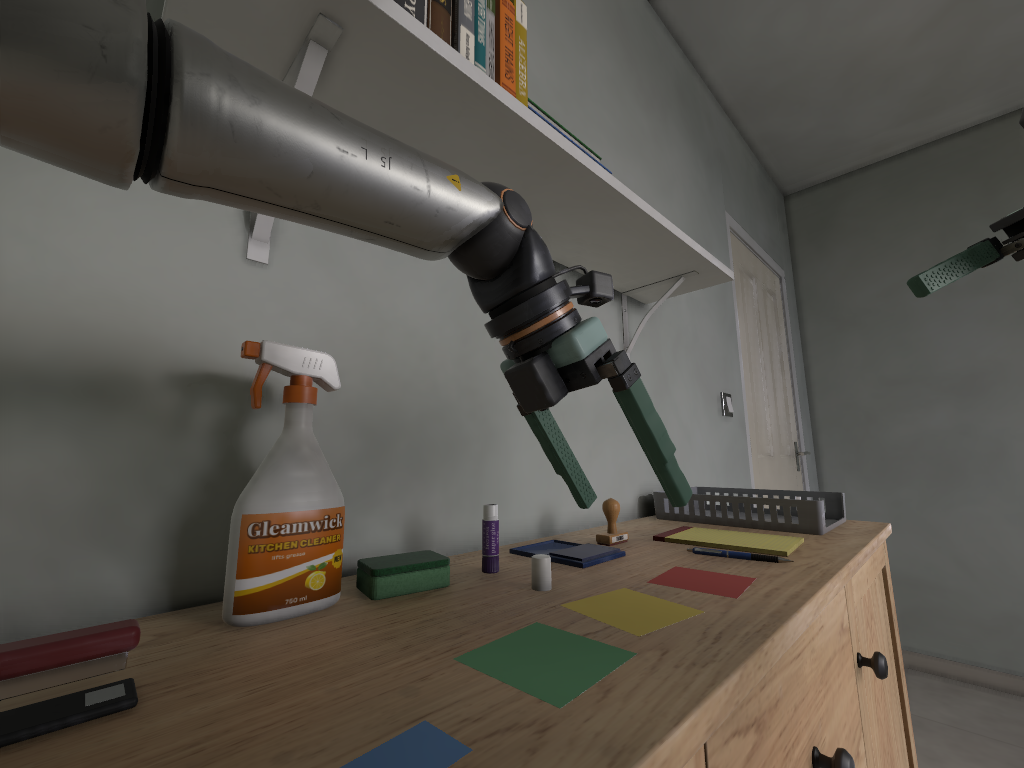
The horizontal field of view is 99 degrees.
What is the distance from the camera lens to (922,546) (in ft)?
6.931

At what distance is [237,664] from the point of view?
325mm

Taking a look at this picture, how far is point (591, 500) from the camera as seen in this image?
0.386 meters

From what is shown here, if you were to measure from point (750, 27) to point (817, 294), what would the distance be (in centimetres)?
149.5

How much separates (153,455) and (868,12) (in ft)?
8.122

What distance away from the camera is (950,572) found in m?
2.037

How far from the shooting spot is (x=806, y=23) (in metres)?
1.634

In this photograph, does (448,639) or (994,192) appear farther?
(994,192)

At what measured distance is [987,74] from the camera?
73.19 inches

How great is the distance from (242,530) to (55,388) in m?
0.218

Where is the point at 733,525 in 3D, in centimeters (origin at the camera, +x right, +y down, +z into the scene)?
(47.3, 30.2, 93.5)

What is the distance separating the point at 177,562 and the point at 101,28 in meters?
0.479

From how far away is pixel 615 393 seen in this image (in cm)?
30.5

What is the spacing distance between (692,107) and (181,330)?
1961 millimetres

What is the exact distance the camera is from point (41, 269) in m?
0.409

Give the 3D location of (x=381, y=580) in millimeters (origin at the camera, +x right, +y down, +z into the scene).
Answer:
(-141, 212, 472)

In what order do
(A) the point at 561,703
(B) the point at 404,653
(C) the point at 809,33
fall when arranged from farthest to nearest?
(C) the point at 809,33 → (B) the point at 404,653 → (A) the point at 561,703

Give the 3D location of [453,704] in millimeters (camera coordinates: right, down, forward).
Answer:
(-36, 198, 270)

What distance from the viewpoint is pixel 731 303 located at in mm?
1780

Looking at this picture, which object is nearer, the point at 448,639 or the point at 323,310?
the point at 448,639

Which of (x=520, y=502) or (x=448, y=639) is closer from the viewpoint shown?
(x=448, y=639)

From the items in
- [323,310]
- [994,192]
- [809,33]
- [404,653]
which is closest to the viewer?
[404,653]

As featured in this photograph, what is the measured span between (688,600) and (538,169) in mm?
604
